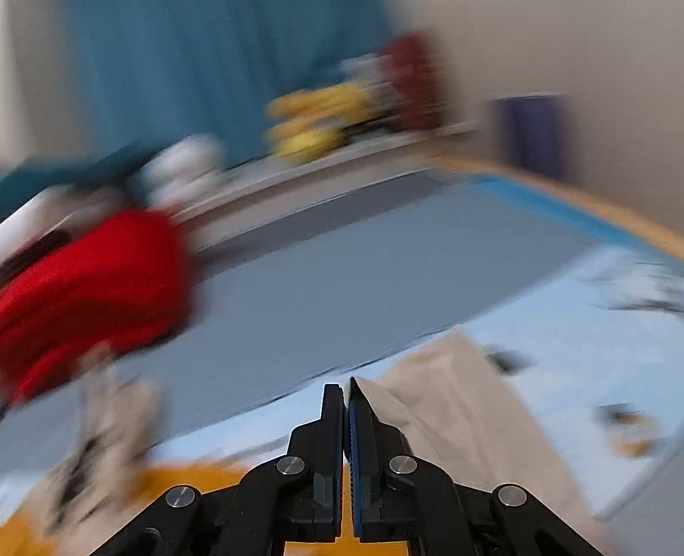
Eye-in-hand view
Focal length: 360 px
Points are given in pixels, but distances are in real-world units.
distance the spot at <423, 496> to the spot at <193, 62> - 1879 mm.
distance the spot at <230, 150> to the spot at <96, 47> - 953 mm.
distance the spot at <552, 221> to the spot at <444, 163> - 501 mm.
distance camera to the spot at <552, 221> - 624 mm.
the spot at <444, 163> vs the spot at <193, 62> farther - The spot at <193, 62>.
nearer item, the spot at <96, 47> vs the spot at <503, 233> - The spot at <503, 233>.
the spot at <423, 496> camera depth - 64 mm.
